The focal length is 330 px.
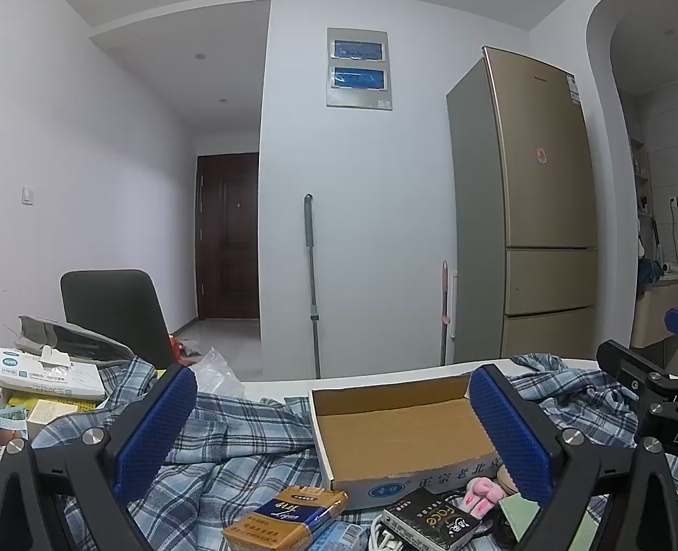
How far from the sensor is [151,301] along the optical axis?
87.8cm

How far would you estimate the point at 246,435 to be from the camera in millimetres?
316

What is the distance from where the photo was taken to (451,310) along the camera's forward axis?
1.586 m

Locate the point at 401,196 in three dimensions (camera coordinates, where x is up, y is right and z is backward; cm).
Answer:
(37.8, 30.1, -152.1)

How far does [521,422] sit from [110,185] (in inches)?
106.14

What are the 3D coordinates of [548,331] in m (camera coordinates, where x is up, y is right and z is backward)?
(-0.225, 0.834, -1.105)

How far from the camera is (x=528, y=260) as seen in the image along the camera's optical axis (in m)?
1.077

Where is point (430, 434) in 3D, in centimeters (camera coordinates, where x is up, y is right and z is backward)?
(-19.3, 11.0, -35.3)

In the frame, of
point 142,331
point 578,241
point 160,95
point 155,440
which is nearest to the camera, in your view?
point 155,440

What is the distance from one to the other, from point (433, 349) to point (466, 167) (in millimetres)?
899

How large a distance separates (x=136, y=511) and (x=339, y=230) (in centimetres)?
139.5

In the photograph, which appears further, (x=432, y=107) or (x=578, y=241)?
(x=432, y=107)

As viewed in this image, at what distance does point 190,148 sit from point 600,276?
434.9 cm

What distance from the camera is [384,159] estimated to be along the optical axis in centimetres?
150.2

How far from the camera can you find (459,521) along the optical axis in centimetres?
18.2

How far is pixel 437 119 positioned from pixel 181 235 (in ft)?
10.397

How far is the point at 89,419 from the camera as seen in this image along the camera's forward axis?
0.807ft

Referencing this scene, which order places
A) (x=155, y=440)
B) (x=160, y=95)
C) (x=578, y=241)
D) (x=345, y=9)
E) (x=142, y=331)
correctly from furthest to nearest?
1. (x=160, y=95)
2. (x=345, y=9)
3. (x=578, y=241)
4. (x=142, y=331)
5. (x=155, y=440)

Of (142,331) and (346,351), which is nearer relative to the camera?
(142,331)

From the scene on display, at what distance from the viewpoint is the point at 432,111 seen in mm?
1501

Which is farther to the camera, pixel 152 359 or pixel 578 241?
pixel 578 241

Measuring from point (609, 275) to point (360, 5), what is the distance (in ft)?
6.546

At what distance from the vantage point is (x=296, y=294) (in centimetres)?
150.2
